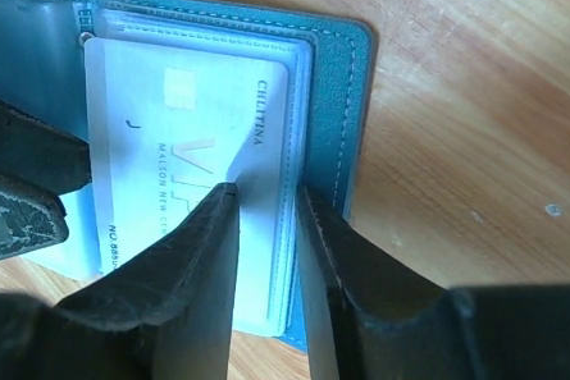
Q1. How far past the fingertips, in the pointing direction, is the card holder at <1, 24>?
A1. ~0.044 m

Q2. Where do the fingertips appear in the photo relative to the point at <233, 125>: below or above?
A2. Below

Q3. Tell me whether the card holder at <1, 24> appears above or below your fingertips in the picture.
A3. Above

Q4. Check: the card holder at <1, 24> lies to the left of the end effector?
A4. Yes

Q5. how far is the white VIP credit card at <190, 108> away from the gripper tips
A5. ~0.030 m

